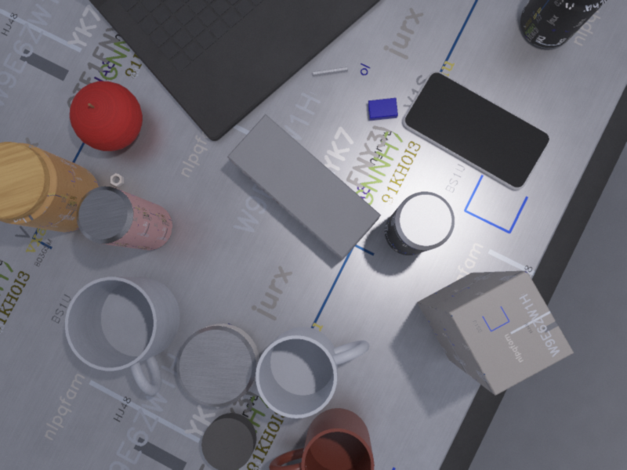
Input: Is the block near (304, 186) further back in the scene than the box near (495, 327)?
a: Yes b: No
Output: a
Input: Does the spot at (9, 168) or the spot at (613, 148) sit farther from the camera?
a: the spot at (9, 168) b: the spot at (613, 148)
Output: b
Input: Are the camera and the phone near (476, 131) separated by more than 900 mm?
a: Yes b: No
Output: b
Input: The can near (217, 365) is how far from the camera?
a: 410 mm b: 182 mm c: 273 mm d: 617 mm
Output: d
